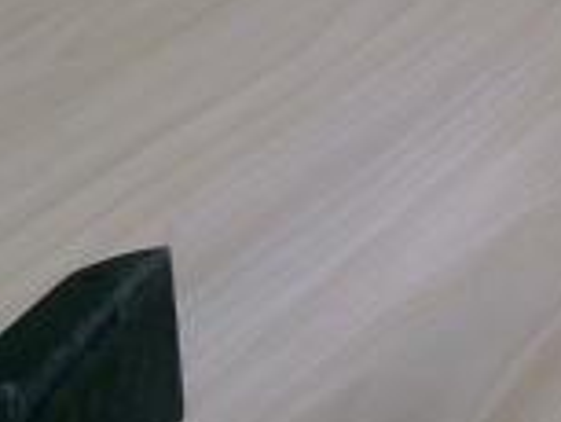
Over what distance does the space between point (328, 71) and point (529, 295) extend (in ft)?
0.37

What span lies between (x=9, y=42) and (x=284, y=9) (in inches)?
3.92

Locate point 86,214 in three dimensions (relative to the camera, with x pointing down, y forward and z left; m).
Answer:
(0.001, 0.269, 0.060)

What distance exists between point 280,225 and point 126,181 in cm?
5.3

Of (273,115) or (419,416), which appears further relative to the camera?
(273,115)

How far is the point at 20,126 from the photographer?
0.29 meters

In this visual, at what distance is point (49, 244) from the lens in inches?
10.37

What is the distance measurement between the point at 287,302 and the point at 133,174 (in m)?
0.07

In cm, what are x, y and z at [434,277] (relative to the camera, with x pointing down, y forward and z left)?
(2.1, 25.2, -5.0)

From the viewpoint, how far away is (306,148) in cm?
28.0

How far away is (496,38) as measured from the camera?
1.008ft

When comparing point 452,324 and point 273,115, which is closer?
point 452,324

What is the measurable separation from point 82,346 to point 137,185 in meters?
0.20

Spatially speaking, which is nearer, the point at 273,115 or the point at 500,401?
the point at 500,401

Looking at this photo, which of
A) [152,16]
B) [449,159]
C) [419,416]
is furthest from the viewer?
[152,16]

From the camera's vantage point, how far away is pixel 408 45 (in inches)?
12.03

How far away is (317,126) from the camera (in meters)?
0.28

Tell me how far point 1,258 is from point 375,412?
12.4cm

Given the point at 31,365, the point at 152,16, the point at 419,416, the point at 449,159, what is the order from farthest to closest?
the point at 152,16, the point at 449,159, the point at 419,416, the point at 31,365

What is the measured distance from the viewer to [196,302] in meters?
0.25

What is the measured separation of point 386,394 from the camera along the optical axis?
0.763 ft

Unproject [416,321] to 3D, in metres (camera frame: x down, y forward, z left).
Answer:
(0.034, 0.245, -0.043)

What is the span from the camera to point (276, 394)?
23.4 cm
